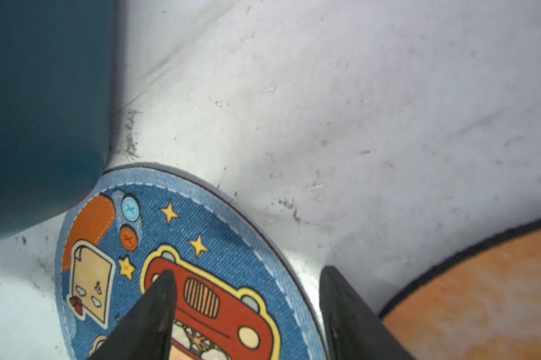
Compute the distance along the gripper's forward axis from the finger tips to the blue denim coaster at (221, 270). I'd say 0.016 metres.
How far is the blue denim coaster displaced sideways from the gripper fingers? About 0.012 metres left, I think.
